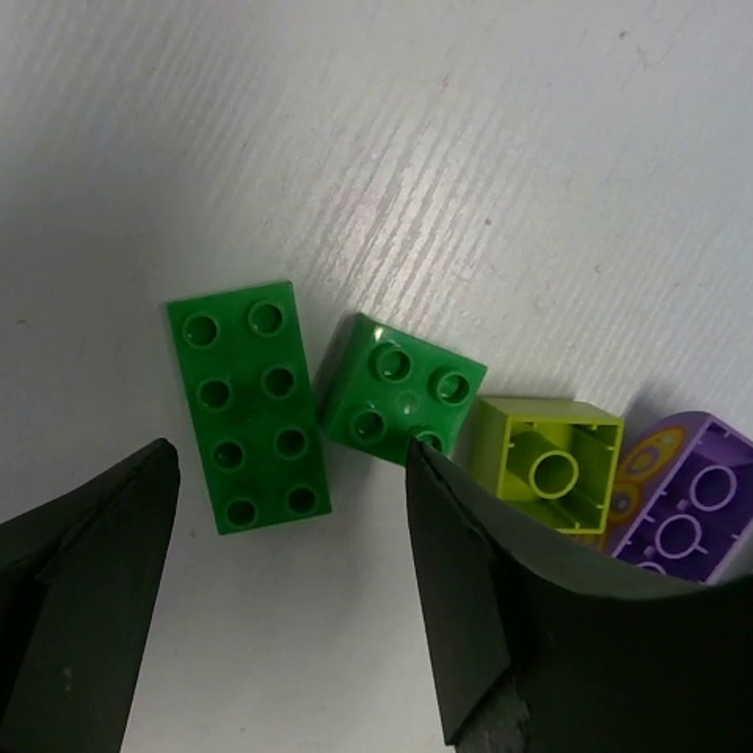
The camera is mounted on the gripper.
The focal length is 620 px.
Does the gripper's current heading pass within 0.8 cm of the green brick near (237,338)?
A: No B: Yes
A
in the image, relative to the green square near (546,454), is the green brick near (237,338) left or right?
A: left B: right
A
When the green square near (546,454) is moved to the green brick near (237,338), is the motion up or down in the image?
A: down B: up
B
